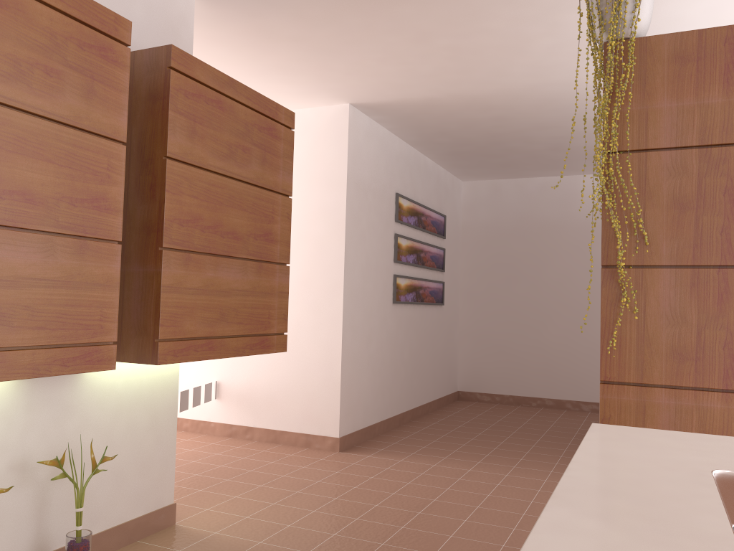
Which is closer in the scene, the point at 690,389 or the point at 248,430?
the point at 690,389

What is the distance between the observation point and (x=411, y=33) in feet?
11.1

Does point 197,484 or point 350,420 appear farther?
point 350,420

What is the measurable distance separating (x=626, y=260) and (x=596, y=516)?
160cm

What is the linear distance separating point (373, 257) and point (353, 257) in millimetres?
353

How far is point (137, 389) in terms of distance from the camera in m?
2.74

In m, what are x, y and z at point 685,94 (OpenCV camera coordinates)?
(1.07, -0.61, 2.14)

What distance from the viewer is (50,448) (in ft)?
7.70

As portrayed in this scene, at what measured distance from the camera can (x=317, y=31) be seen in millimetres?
3402

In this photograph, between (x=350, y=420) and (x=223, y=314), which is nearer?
(x=223, y=314)

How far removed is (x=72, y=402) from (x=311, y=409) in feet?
7.67

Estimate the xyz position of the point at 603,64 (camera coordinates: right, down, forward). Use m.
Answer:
(0.84, -0.75, 2.26)

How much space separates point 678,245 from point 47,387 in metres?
2.28

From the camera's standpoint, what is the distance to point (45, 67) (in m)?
1.89

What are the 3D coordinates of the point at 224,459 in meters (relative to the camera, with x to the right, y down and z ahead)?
(-0.94, 1.21, 4.19)

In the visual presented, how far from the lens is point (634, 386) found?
2157 mm

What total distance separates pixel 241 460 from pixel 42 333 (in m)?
2.50

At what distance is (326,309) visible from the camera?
4.60 metres

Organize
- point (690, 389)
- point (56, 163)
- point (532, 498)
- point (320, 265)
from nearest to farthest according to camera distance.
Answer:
point (56, 163)
point (690, 389)
point (532, 498)
point (320, 265)

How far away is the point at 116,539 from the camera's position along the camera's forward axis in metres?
2.63

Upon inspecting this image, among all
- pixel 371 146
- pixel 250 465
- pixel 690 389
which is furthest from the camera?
pixel 371 146

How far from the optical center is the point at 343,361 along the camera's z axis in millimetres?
4561

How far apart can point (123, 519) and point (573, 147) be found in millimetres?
4672
